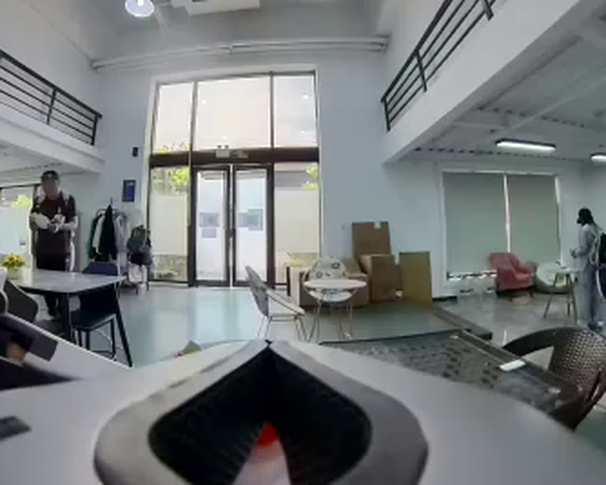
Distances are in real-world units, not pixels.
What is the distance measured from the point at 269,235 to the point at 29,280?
3597 mm

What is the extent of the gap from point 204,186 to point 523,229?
5913 mm

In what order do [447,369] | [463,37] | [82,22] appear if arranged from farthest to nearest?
[82,22] → [463,37] → [447,369]

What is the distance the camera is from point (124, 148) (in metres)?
4.147

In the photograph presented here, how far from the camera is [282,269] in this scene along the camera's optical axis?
4.664 m

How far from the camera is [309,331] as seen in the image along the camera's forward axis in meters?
2.749

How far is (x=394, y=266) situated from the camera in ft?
12.877

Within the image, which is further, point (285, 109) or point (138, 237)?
point (285, 109)

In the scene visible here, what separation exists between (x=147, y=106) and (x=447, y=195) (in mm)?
5625

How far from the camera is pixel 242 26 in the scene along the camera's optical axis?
3.945 metres

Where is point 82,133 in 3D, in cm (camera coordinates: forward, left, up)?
(367.4, 386.5, 183.4)

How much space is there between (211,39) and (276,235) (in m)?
3.765

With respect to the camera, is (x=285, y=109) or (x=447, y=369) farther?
(x=285, y=109)

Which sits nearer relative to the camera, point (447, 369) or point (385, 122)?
point (447, 369)

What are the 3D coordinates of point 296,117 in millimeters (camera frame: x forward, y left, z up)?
(4581, 85, 2233)

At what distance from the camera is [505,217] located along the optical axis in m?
4.508

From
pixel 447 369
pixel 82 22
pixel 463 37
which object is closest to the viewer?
pixel 447 369

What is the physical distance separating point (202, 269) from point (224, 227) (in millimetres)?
827

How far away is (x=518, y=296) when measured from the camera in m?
4.102

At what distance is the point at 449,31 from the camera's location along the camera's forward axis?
233.2 centimetres

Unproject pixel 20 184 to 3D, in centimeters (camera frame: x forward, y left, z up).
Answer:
(383.5, 572.4, 100.7)

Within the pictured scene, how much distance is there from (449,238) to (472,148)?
1589 millimetres

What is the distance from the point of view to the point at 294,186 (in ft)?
15.300
